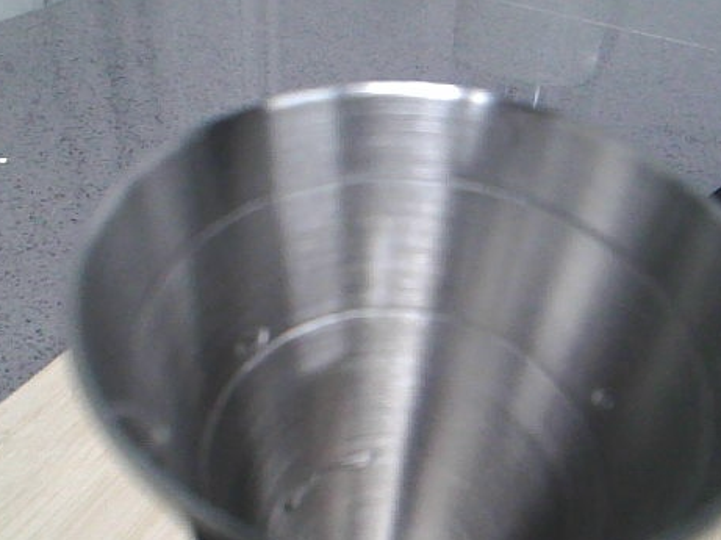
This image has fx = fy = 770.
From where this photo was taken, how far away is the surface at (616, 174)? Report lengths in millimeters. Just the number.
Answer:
113
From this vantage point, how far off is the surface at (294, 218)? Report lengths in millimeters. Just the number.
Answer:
124
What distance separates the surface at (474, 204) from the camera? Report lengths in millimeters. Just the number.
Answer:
127
